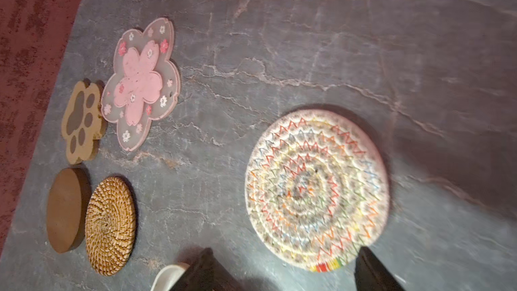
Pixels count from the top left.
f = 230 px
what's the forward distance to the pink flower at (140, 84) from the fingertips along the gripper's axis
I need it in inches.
I'd say 8.6 inches.
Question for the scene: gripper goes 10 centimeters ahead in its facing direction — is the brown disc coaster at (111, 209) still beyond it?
yes
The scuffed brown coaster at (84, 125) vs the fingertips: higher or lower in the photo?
The scuffed brown coaster at (84, 125) is higher in the photo.
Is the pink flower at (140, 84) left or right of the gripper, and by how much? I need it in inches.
It comes to 6.7 inches to the left.
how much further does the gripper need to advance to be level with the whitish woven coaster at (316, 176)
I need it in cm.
Estimated 6.9 centimeters.
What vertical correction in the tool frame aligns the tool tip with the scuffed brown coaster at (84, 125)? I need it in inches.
It's 2.1 inches down in the gripper's frame.
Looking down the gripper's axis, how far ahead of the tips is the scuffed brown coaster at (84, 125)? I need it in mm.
241 millimeters along the approach axis.
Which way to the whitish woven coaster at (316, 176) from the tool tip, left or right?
I'm going with right.
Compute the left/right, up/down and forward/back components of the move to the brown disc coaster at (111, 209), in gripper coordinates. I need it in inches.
Move 8.0 inches to the left, 4.5 inches down and 5.8 inches forward.
